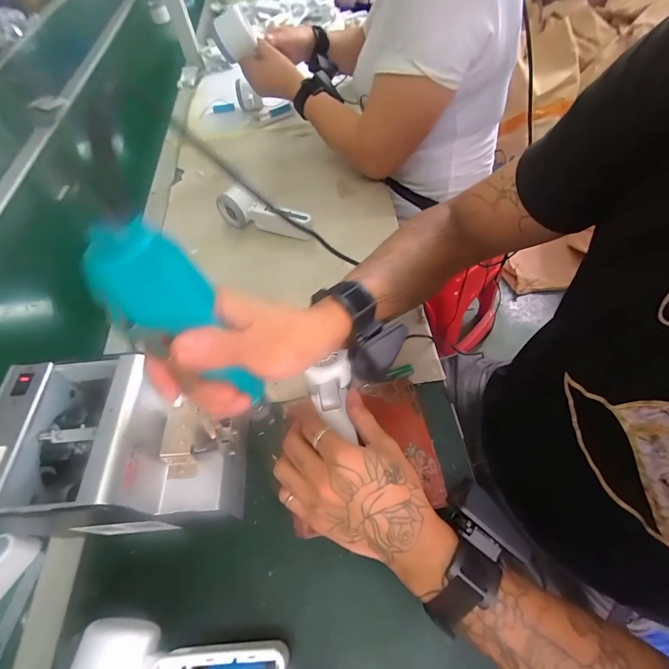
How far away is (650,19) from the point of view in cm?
135.8

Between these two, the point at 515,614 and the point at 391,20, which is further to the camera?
the point at 391,20

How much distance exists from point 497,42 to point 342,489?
58.7 cm

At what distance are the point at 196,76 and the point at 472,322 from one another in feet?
3.632

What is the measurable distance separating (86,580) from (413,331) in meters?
0.429

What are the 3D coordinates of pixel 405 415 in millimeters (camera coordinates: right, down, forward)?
(75, 85, 375)

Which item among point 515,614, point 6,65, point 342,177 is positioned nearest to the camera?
point 515,614

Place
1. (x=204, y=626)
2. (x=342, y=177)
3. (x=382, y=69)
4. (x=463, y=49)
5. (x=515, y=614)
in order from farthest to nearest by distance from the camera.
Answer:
1. (x=342, y=177)
2. (x=382, y=69)
3. (x=463, y=49)
4. (x=204, y=626)
5. (x=515, y=614)

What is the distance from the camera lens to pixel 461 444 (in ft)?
1.282

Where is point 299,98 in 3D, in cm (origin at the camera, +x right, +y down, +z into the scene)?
(-5.8, -39.6, 60.1)

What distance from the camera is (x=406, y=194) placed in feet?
2.194

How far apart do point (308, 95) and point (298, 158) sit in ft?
0.390

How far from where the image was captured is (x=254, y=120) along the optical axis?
754 millimetres

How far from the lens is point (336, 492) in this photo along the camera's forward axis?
0.931ft

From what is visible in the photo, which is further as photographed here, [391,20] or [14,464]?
[391,20]

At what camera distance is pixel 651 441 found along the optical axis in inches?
9.85

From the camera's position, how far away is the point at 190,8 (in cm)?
121.1

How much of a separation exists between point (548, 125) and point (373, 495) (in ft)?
5.379

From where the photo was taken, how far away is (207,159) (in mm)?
702

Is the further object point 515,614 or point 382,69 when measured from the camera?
point 382,69

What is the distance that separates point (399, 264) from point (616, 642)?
1.068 ft

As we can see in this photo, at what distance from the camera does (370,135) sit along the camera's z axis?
559 millimetres

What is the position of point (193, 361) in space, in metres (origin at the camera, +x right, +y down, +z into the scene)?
(-0.076, 0.015, 0.193)
